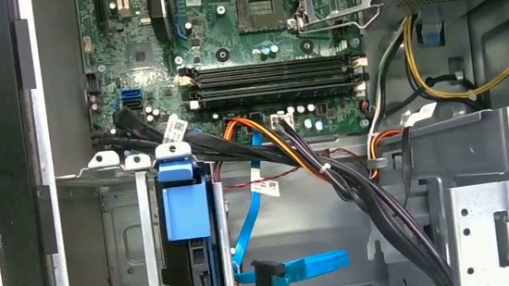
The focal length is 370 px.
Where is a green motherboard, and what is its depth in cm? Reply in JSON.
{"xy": [249, 26], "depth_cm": 31.9}
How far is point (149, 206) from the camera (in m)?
0.184
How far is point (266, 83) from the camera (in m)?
0.316
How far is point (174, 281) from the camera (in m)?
0.186
